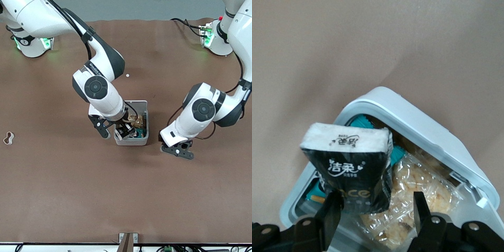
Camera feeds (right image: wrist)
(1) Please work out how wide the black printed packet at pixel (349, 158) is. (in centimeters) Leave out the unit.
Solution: 5.4
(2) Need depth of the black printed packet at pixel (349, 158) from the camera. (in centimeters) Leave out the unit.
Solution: 11.6
